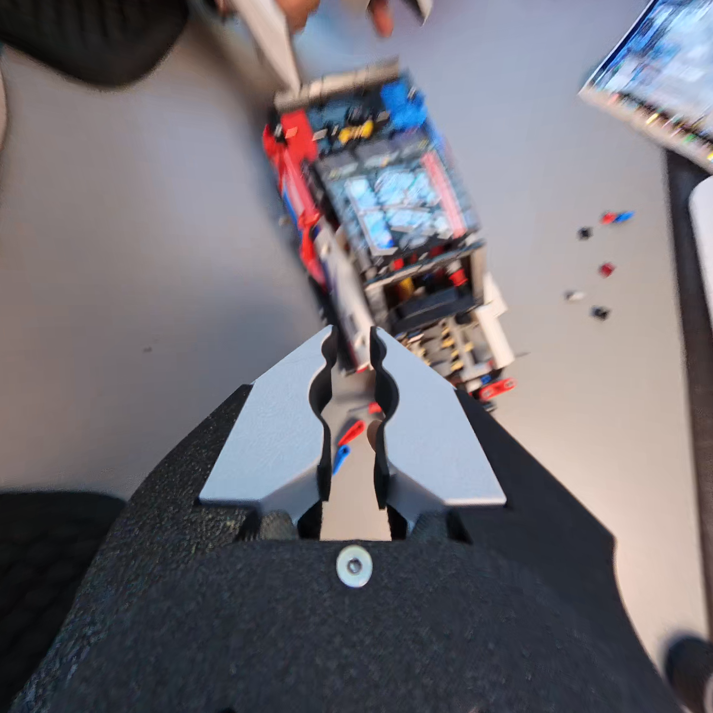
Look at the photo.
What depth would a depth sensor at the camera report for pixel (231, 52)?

10.4 inches

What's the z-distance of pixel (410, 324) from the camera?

6.9 inches

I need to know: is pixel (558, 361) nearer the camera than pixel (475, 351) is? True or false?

false

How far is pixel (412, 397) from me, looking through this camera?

3.6 inches

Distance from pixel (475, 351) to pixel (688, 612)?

9.0 inches

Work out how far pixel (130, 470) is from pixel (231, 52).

14.0 inches

